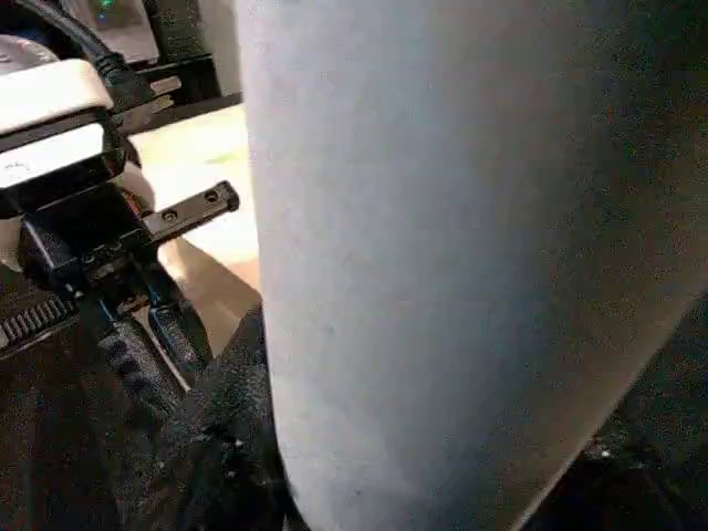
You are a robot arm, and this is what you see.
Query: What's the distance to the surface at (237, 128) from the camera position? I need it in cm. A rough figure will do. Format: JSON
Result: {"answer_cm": 55}
